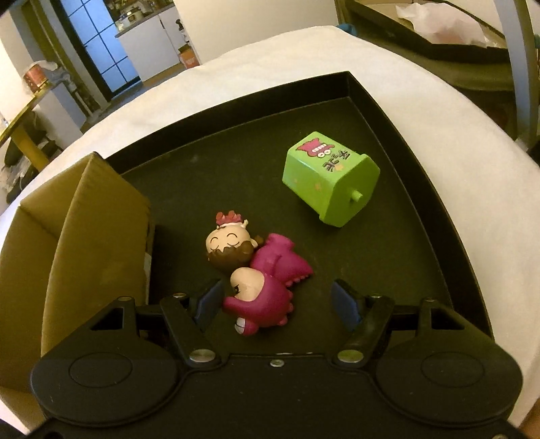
1. The magenta dinosaur-suit figurine at pixel (266, 287) further away than the red crown at pixel (229, 219)?
Nope.
2. Depth comparison between the black shallow tray at pixel (388, 138) and the surface at (353, 254): which is farther?
The black shallow tray at pixel (388, 138).
3. is the surface at (376, 137) nearer to camera compared to the surface at (72, 123)
Yep.
4. At what distance from the camera does the surface at (213, 41) appear (cm)?
~113 centimetres.
5. distance from camera to the surface at (257, 301) (cm)?
~13 centimetres.
6. ok so the surface at (315, 342) and the surface at (300, 167), which one is further away from the camera in this shot
The surface at (300, 167).
